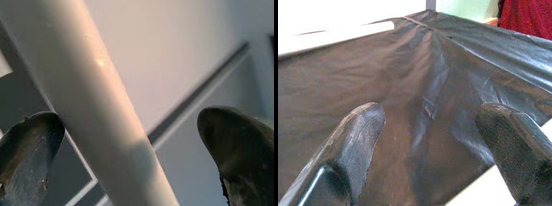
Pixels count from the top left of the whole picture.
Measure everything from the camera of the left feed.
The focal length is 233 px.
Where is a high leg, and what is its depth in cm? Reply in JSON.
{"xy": [92, 76], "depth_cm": 7.9}
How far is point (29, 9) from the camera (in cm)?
7.0
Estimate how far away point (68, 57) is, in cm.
7.5
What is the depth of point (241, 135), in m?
0.074
